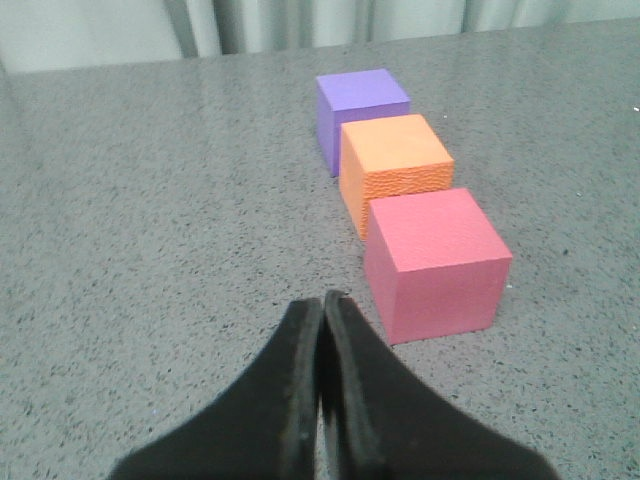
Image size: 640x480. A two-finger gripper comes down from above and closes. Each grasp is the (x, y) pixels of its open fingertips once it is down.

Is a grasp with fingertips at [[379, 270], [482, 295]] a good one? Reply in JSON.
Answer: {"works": false, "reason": "too_narrow"}

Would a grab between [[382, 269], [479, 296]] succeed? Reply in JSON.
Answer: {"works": false, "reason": "too_narrow"}

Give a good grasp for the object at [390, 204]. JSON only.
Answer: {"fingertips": [[353, 248], [511, 283]]}

